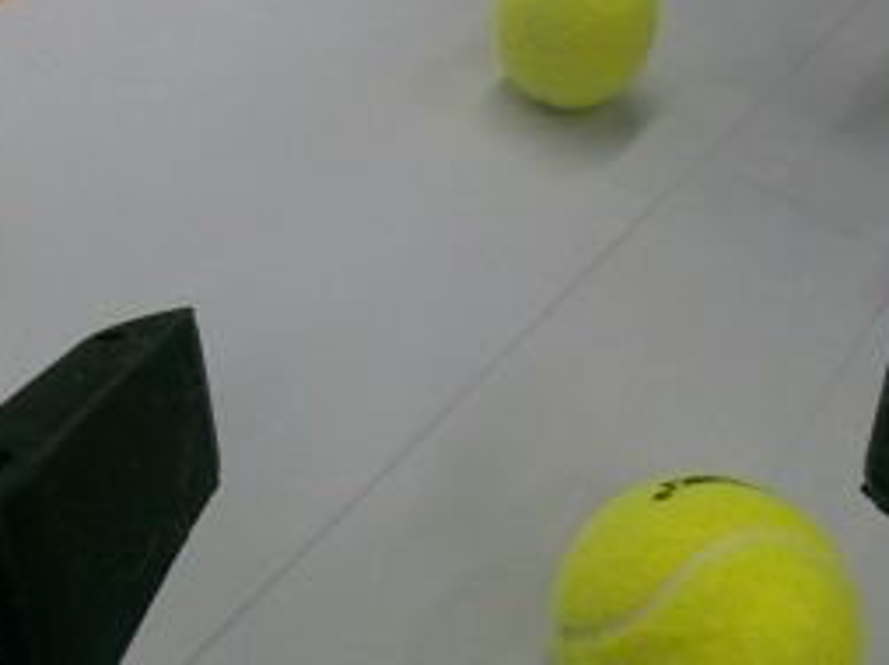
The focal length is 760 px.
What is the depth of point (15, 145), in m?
0.292
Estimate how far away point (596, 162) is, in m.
0.314
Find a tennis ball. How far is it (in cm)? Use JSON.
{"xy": [708, 603], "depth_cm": 14.3}
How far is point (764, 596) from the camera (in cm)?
14.4
